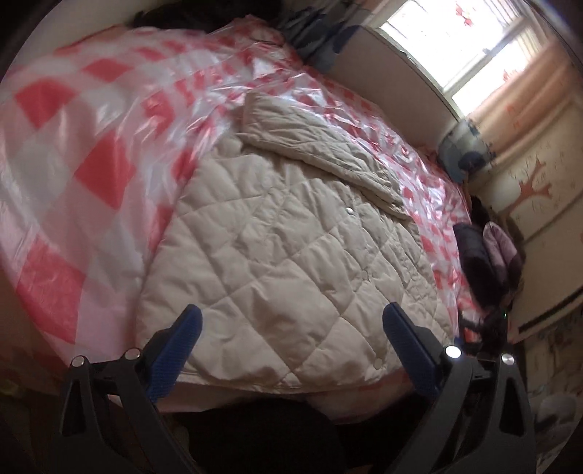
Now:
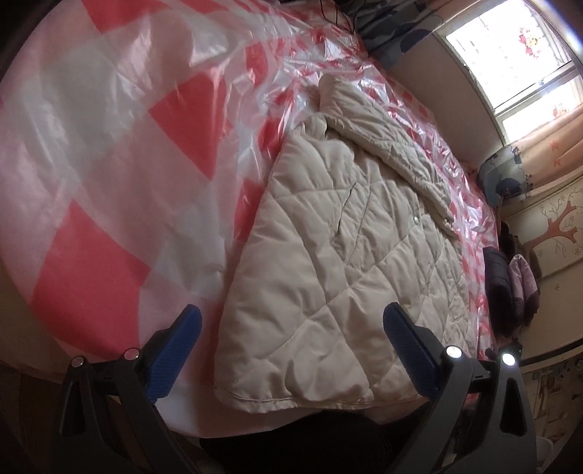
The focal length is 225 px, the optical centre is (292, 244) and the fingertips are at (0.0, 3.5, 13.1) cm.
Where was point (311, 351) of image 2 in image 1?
[212, 335]
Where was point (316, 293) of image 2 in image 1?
[212, 285]
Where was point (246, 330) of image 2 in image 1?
[149, 314]
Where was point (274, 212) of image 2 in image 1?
[175, 226]
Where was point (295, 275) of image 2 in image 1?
[187, 272]
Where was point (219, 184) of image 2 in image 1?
[128, 213]
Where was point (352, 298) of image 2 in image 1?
[254, 288]
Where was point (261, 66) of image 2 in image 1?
[163, 111]
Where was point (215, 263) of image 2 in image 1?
[131, 270]
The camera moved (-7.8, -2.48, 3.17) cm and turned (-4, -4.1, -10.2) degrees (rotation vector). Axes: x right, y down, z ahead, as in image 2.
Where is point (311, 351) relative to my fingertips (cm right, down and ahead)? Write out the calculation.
Match in image 1: (212, 335)
Lens distortion: too large to triangulate
Depth by eye ≈ 14.3 cm
Right of the camera ≈ 1.3 cm
Down from the camera ≈ 7.4 cm
Offset = (right, down, depth) - fingertips = (1.3, 7.4, 14.3) - (0.0, 3.5, 13.1) = (1.3, 3.9, 1.2) cm
If I closed now, would that point be between the fingertips? no
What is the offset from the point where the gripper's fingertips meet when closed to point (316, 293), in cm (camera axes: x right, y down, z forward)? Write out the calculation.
Match in image 1: (212, 285)
Lens distortion: too large to triangulate
Depth by eye ≈ 16.3 cm
Right of the camera = (x - centre x) × depth / focal length = (316 - 292) × 16.3 / 225 = 1.7 cm
Down from the camera = (y - centre y) × depth / focal length = (293 - 244) × 16.3 / 225 = 3.5 cm
Offset = (right, down, depth) - fingertips = (1.7, 3.5, 16.3) - (0.0, 3.5, 13.1) = (1.7, 0.0, 3.2) cm
If I closed now, would that point be between the fingertips? no
